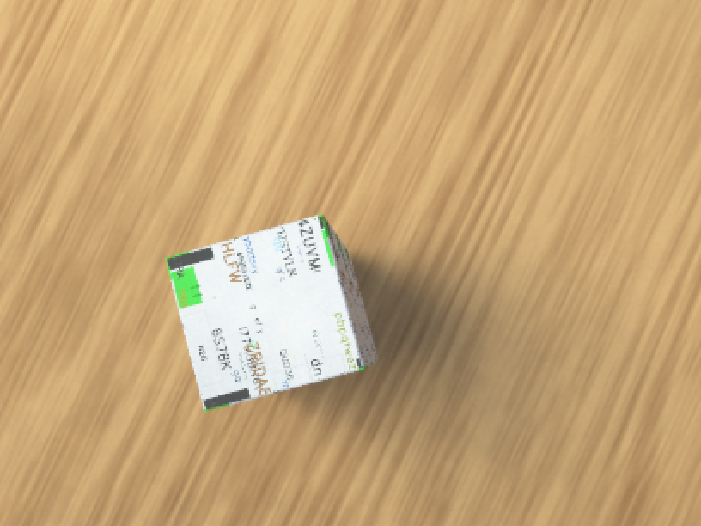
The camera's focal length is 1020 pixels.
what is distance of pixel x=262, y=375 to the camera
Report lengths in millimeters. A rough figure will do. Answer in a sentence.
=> From the lens, pixel x=262, y=375 is about 446 mm away.
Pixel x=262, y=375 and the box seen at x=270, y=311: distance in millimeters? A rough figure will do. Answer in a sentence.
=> The real-world distance between pixel x=262, y=375 and the box seen at x=270, y=311 is approximately 28 mm.
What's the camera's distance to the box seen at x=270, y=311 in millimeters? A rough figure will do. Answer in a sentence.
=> Along the camera's viewing axis, the box seen at x=270, y=311 is 448 mm out.
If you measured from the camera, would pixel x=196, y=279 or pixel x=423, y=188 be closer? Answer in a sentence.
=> Of the two, pixel x=196, y=279 and pixel x=423, y=188, the one nearest the camera is pixel x=196, y=279.
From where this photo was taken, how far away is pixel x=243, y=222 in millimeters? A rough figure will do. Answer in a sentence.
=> Pixel x=243, y=222 lies at roughly 655 mm from the camera.
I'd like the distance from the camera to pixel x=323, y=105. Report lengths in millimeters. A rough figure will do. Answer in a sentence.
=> As far as I can tell, pixel x=323, y=105 is 658 mm from the camera.
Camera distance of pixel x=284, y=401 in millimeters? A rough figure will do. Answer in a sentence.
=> The range from the camera to pixel x=284, y=401 is 645 mm.
